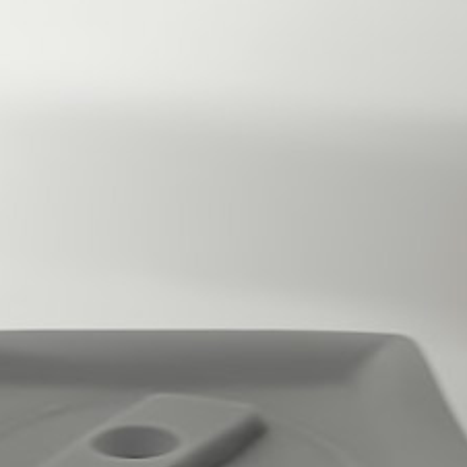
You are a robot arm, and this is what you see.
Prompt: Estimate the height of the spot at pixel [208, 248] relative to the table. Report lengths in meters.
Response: Approximately 0.00 metres.

